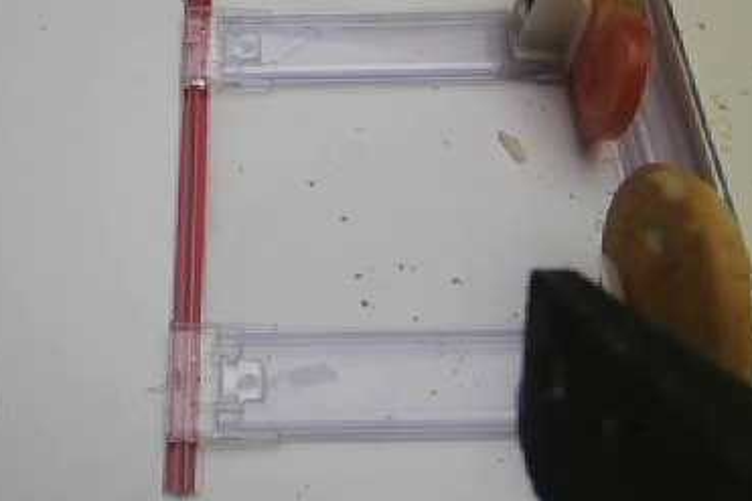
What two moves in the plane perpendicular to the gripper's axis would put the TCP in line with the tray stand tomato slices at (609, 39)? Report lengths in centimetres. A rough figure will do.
right 13 centimetres and down 3 centimetres

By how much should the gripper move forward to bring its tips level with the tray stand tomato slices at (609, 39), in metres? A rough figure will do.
around 0.23 metres

